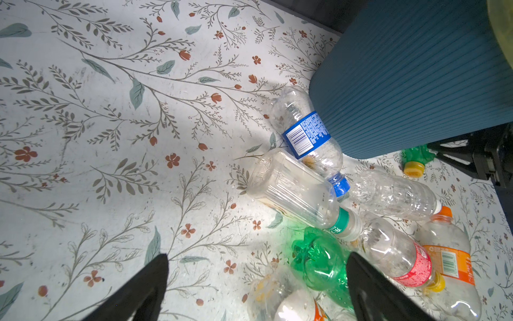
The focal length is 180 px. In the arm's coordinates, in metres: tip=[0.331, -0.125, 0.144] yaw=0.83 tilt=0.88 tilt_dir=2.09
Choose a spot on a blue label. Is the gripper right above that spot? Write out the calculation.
Blue label: at (307, 135)
Spot straight below the gripper: (215, 247)
Offset right in the picture ≈ 0.101 m
Offset up in the picture ≈ 0.126 m
Picture right, in the arm's axes = (cos(yaw), sin(yaw)) = (cos(0.83), sin(0.83)) = (0.675, 0.738)
Picture up, in the arm's axes = (-sin(yaw), cos(yaw)) = (-0.738, 0.675)
Move = offset right * picture right + offset up * picture up = 0.101 * (0.675, 0.738) + 0.126 * (-0.738, 0.675) = (-0.025, 0.160) m
New position = tip + move = (0.331, -0.125) + (-0.025, 0.160) = (0.306, 0.035) m
Length of the move = sqrt((-0.025)^2 + 0.160^2) = 0.162 m
Lined up (within 0.02 m)? 0.162 >= 0.02, so no
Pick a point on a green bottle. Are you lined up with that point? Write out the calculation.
Green bottle: at (319, 255)
Spot straight below the gripper: (215, 247)
Offset right in the picture ≈ 0.106 m
Offset up in the picture ≈ -0.008 m
Picture right, in the arm's axes = (cos(yaw), sin(yaw)) = (cos(0.83), sin(0.83)) = (0.675, 0.738)
Picture up, in the arm's axes = (-sin(yaw), cos(yaw)) = (-0.738, 0.675)
Move = offset right * picture right + offset up * picture up = 0.106 * (0.675, 0.738) + (-0.008) * (-0.738, 0.675) = (0.077, 0.073) m
New position = tip + move = (0.331, -0.125) + (0.077, 0.073) = (0.408, -0.052) m
Length of the move = sqrt(0.077^2 + 0.073^2) = 0.106 m
Lined up (within 0.02 m)? 0.106 >= 0.02, so no
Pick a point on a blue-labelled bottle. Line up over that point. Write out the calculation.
Blue-labelled bottle: at (294, 118)
Spot straight below the gripper: (215, 247)
Offset right in the picture ≈ 0.084 m
Offset up in the picture ≈ 0.146 m
Picture right, in the arm's axes = (cos(yaw), sin(yaw)) = (cos(0.83), sin(0.83)) = (0.675, 0.738)
Picture up, in the arm's axes = (-sin(yaw), cos(yaw)) = (-0.738, 0.675)
Move = offset right * picture right + offset up * picture up = 0.084 * (0.675, 0.738) + 0.146 * (-0.738, 0.675) = (-0.051, 0.161) m
New position = tip + move = (0.331, -0.125) + (-0.051, 0.161) = (0.280, 0.036) m
Length of the move = sqrt((-0.051)^2 + 0.161^2) = 0.169 m
Already lined up (within 0.02 m)? 0.169 >= 0.02, so no
